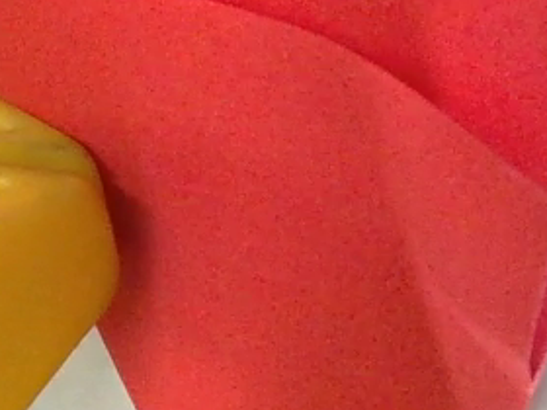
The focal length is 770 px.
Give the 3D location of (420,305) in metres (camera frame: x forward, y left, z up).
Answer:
(0.070, -0.013, -0.009)

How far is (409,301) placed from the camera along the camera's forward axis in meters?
0.071

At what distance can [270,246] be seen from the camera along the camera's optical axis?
77 millimetres

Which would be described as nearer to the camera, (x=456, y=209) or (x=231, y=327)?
(x=456, y=209)

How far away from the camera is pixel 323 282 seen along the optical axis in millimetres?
76

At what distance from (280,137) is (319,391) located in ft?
0.090

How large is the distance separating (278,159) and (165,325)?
29 mm

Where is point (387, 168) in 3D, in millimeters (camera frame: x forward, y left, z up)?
(67, -10, 3)

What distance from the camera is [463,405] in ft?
0.229

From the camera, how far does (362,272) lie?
0.238 feet

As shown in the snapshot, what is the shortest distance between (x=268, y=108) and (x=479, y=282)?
0.080 feet

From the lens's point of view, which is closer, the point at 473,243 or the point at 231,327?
the point at 473,243

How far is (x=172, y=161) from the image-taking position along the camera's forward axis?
3.17 inches

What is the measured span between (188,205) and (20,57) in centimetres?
2.7

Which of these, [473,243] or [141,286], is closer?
[473,243]

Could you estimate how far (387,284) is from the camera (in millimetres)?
71

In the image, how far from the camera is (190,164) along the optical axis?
3.12 inches

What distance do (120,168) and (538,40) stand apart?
0.152 ft

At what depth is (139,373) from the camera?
97mm

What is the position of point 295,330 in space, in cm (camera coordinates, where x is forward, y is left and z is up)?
(7.9, -0.2, -1.3)
